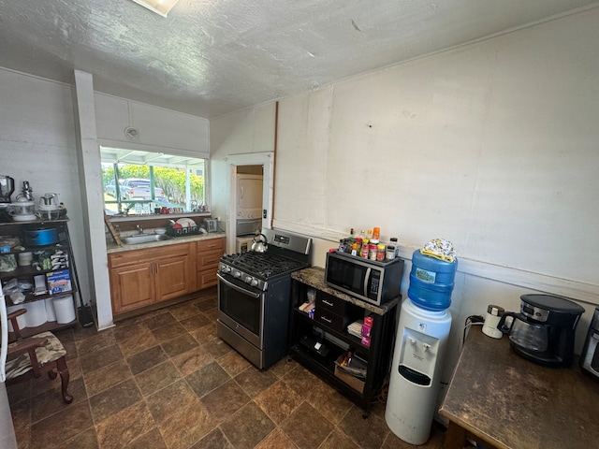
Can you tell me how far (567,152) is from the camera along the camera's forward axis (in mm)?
1258

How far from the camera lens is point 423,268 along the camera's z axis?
1473mm

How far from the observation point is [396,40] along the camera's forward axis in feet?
4.93

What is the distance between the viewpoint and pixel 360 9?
1245mm

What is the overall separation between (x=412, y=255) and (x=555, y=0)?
4.83 feet

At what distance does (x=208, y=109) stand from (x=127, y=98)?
2.97ft

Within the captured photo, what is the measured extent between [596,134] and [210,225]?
373cm

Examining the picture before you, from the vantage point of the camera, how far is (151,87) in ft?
8.04

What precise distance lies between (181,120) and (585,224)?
161 inches

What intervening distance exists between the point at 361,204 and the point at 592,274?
53.8 inches

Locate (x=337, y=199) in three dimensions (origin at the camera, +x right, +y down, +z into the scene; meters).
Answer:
(0.36, -0.23, 2.25)

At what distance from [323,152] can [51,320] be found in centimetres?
327

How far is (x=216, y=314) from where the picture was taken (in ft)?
9.78

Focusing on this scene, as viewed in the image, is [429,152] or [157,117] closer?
[429,152]

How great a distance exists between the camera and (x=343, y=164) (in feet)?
7.11

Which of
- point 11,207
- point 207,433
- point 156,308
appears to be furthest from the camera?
point 156,308

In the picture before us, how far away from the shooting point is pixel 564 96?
4.10 ft

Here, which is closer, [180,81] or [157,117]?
[180,81]

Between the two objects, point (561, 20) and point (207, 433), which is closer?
point (561, 20)

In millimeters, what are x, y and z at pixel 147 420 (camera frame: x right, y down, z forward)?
(-1047, 1349, 1632)

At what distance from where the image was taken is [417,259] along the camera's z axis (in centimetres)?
151

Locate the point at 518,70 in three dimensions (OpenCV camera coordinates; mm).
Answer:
(1249, -880, 1355)

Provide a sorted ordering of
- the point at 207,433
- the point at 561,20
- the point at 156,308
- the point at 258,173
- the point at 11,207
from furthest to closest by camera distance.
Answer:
the point at 258,173
the point at 156,308
the point at 11,207
the point at 207,433
the point at 561,20
